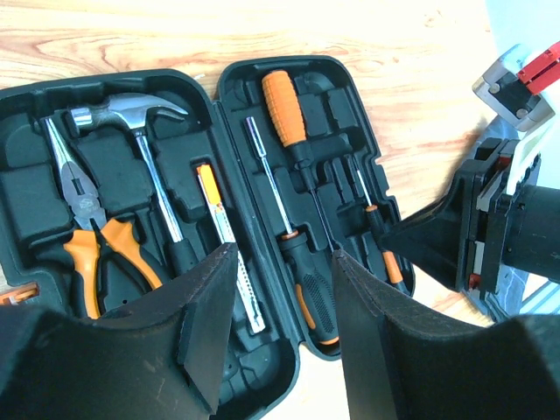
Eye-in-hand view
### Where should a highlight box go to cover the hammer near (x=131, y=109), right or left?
left

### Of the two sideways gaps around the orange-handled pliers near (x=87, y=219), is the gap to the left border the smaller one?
yes

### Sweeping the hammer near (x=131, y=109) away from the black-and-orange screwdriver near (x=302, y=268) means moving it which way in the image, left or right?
left

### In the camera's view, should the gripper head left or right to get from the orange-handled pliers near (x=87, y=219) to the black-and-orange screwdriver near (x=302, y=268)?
right

